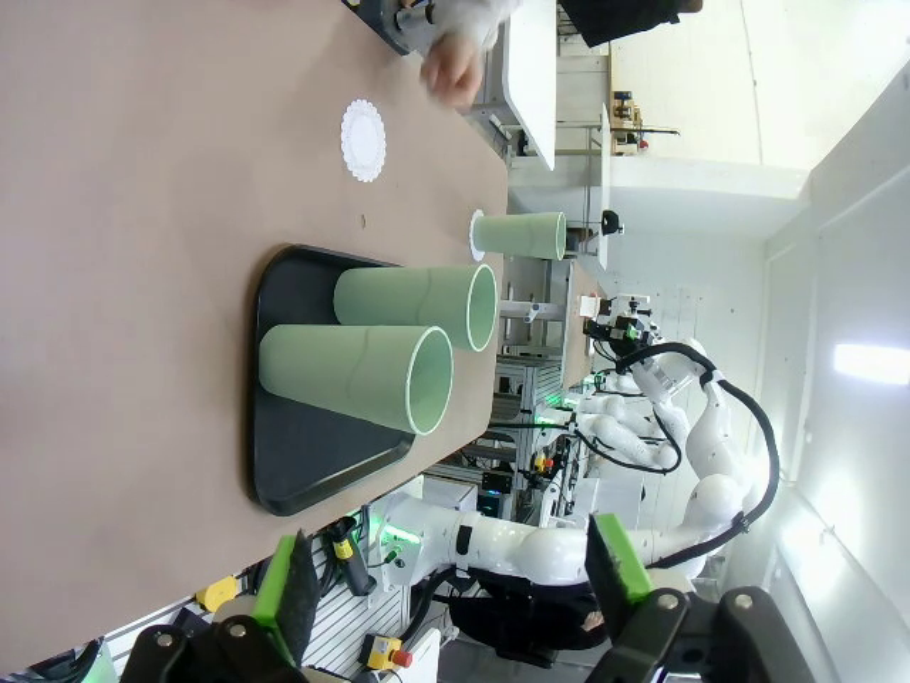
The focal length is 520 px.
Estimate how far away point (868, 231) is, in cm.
230.2
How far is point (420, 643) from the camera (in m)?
1.105
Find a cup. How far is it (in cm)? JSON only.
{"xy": [384, 376], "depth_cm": 37.3}
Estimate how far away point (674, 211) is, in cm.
405.3
